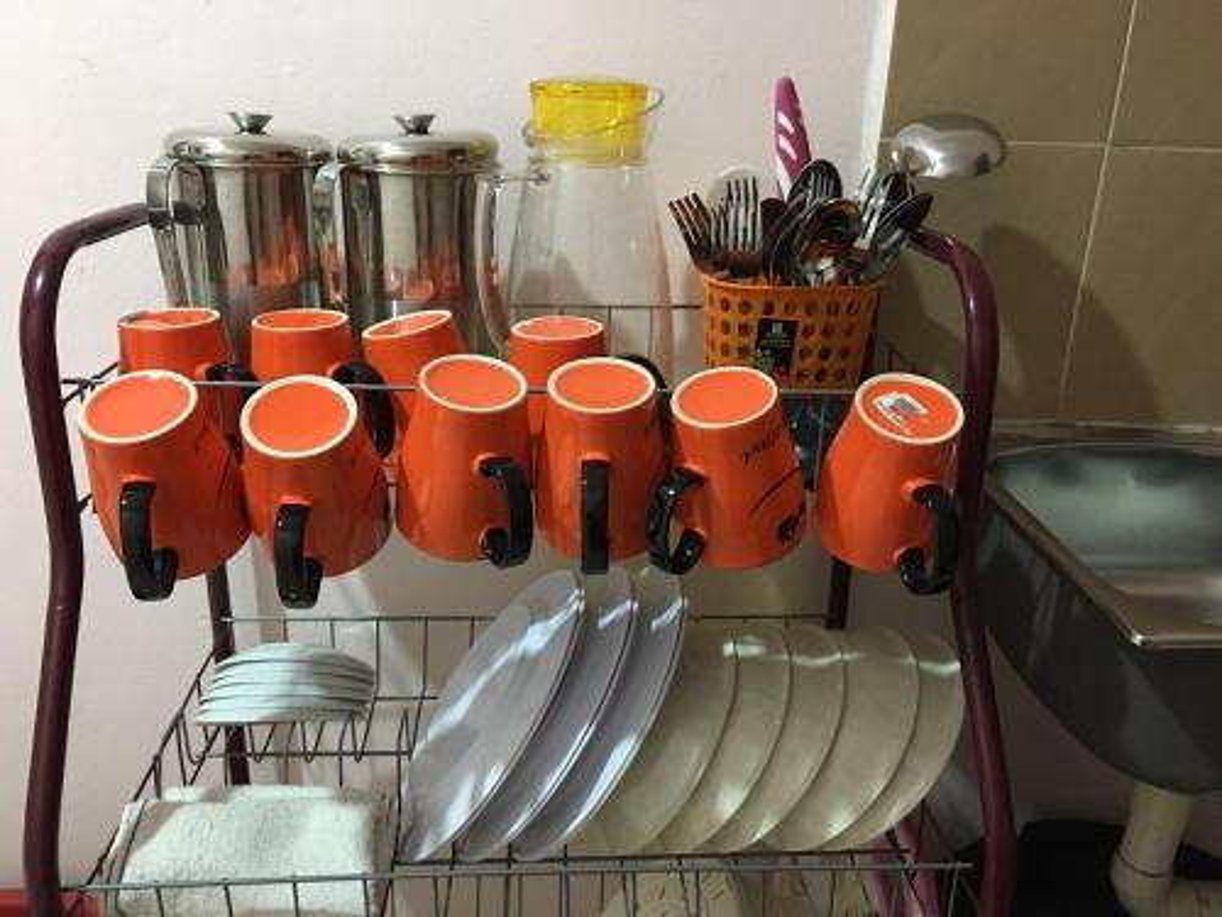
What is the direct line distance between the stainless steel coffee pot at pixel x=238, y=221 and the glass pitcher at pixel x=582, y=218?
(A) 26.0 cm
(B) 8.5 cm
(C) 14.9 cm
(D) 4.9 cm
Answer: A
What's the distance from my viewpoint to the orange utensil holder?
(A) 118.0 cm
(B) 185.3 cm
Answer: A
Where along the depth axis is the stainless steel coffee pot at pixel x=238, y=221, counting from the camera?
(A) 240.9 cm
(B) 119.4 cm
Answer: B
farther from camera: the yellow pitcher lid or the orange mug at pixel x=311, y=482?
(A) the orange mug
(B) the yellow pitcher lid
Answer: B
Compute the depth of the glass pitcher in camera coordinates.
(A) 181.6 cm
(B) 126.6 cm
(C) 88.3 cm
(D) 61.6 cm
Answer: B
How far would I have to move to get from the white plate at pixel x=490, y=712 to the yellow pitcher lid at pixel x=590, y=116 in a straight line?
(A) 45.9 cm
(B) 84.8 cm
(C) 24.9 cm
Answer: A
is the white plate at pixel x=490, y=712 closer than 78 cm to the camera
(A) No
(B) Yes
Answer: A
